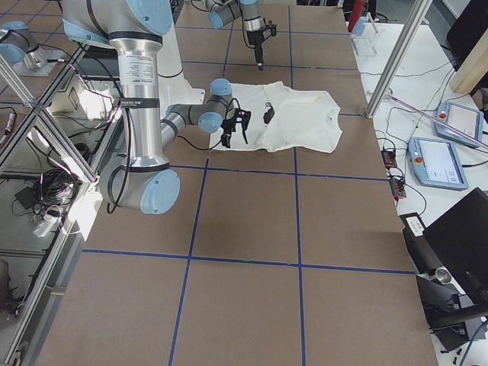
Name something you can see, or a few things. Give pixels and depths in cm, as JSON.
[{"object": "blue plastic cup", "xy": [357, 30], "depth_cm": 197.5}, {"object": "red cylinder canister", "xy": [357, 11], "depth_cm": 200.9}, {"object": "aluminium frame post", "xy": [418, 12], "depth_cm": 101.6}, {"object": "black laptop", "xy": [457, 242], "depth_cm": 88.0}, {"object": "clear acrylic rack", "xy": [366, 44], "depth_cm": 197.6}]
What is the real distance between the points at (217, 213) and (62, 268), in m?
1.343
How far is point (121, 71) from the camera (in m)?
0.632
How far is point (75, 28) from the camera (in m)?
0.633
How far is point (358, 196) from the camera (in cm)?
117.0
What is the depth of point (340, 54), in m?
1.777
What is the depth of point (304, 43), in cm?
185.8
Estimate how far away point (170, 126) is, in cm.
94.1
